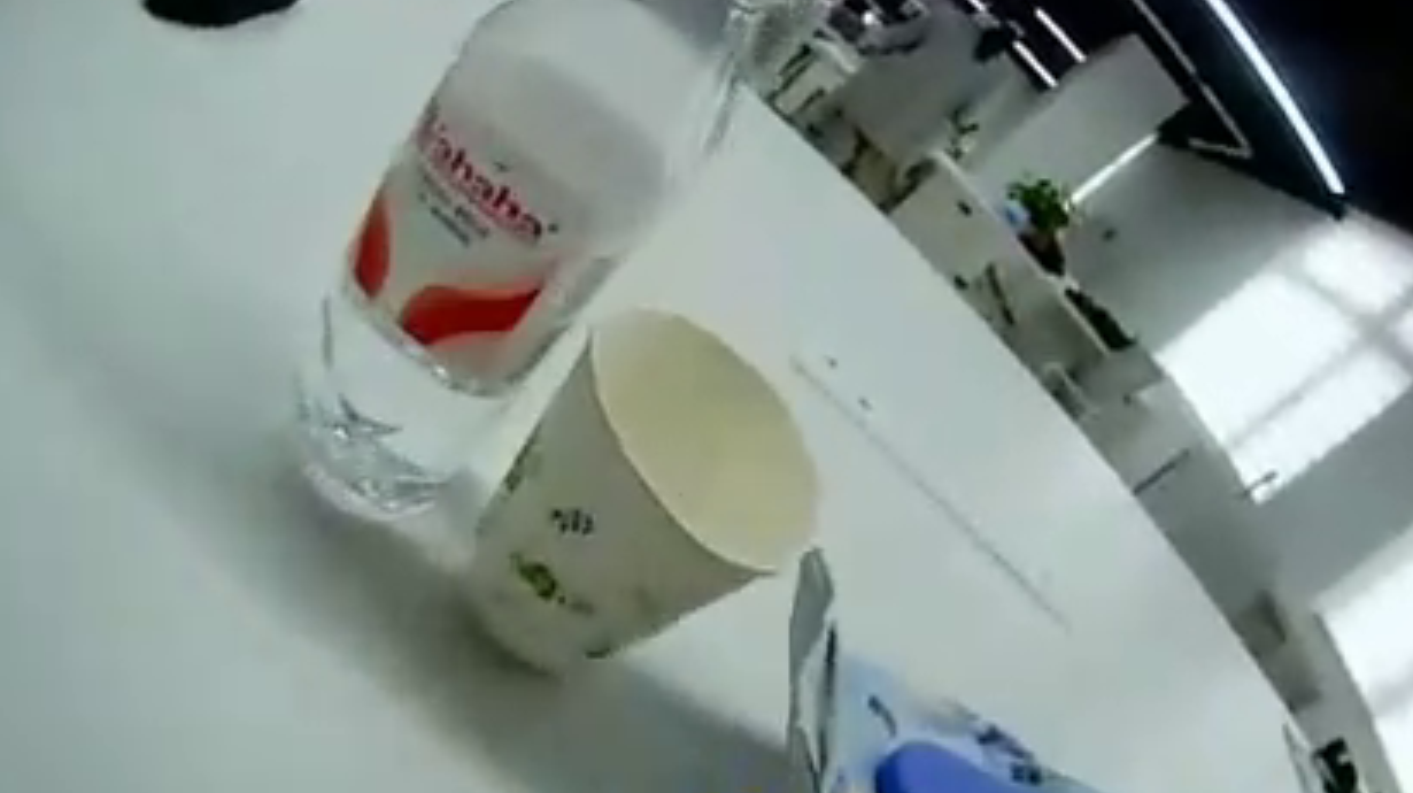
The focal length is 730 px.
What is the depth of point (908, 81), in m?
2.38
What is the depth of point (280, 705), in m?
0.12
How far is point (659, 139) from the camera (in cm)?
11.7
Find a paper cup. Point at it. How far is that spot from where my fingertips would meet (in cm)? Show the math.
Where the fingertips would meet: pixel (800, 773), depth ≈ 12.4 cm
Paper cup: pixel (663, 487), depth ≈ 13.9 cm
Forward = object depth - fingertip depth = 13.9 - 12.4 = 1.5 cm
Right of the fingertips ≈ -2.7 cm
Down from the fingertips ≈ -5.1 cm
Total distance = √(forward² + right² + down²) = √(1.5² + (-2.7)² + (-5.1)²) = 6.0 cm
